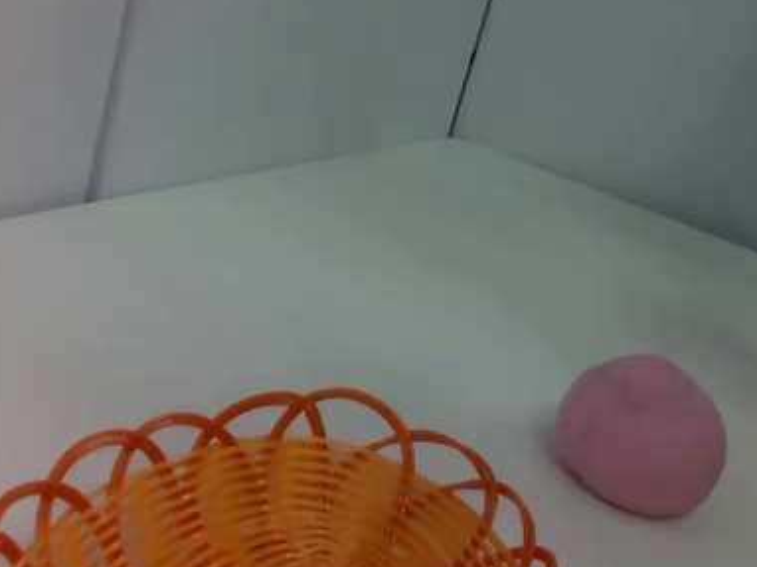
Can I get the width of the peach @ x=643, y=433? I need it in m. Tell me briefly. The breadth of the peach @ x=643, y=433 is about 0.064 metres.
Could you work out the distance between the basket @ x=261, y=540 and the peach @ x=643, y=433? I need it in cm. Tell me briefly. Going straight from the basket @ x=261, y=540 to the peach @ x=643, y=433 covers 15.9 centimetres.
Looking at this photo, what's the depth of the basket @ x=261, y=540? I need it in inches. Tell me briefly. From the lens, the basket @ x=261, y=540 is about 14.0 inches away.
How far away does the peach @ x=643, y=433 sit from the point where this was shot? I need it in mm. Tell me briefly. The peach @ x=643, y=433 is at a depth of 445 millimetres.
